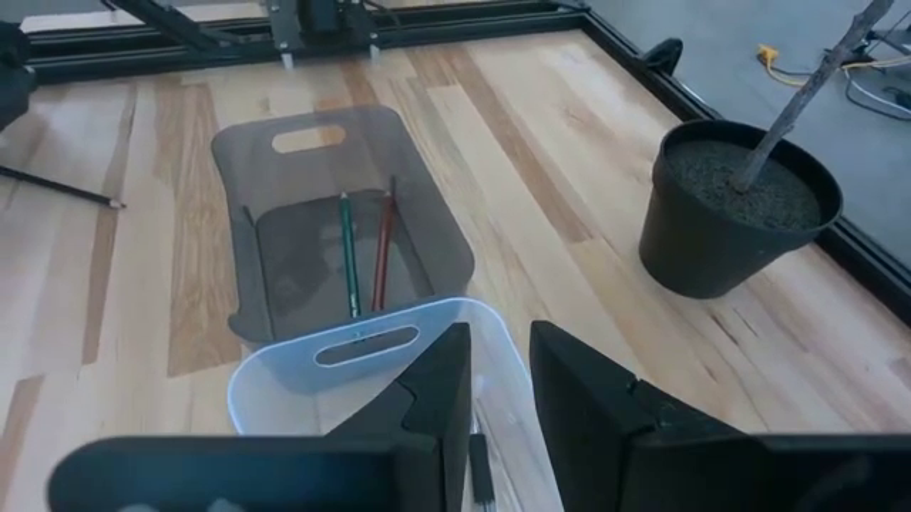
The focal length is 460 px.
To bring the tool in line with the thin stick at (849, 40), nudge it right.
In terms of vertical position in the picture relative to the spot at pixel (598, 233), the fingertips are further down.
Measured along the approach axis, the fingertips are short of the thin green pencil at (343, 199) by 0.30 m.
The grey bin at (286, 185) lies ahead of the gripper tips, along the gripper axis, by 0.29 m.
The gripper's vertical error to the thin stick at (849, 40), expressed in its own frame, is 0.08 m up.
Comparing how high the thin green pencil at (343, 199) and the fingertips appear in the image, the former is higher.
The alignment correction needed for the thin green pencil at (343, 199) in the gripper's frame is 0.11 m left and 0.04 m down.
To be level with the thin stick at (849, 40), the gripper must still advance 0.18 m.
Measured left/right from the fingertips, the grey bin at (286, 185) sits 0.15 m left.
